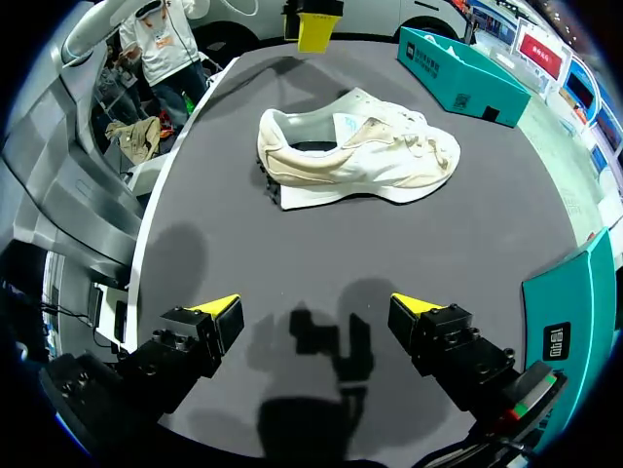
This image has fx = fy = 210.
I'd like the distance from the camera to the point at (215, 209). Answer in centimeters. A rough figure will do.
Close to 29 cm.
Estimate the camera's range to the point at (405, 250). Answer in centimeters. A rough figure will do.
Approximately 24 cm.
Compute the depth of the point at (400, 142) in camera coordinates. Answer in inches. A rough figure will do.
The camera is 8 in from the point at (400, 142).
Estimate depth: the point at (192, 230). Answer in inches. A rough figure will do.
Its depth is about 11 in.
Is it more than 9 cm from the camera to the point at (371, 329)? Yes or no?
yes
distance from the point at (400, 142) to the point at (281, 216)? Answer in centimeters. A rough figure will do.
Just about 17 cm.
